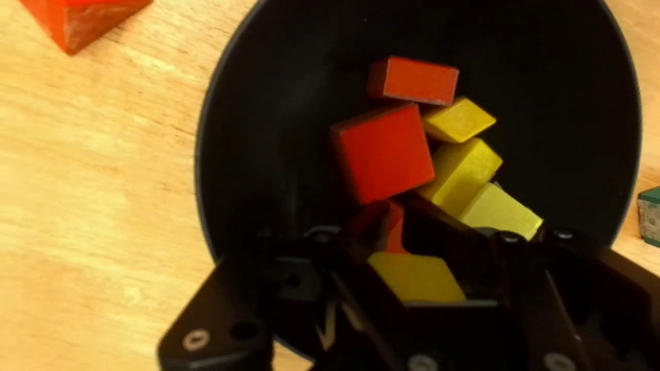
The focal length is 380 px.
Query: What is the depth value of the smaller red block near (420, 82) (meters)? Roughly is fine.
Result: 0.16m
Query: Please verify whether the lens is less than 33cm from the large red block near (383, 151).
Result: Yes
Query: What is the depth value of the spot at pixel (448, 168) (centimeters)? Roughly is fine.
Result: 17cm
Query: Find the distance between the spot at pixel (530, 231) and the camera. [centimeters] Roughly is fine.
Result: 16cm
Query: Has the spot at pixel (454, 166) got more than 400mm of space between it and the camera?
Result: No
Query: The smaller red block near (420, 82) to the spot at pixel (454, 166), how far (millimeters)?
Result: 40mm
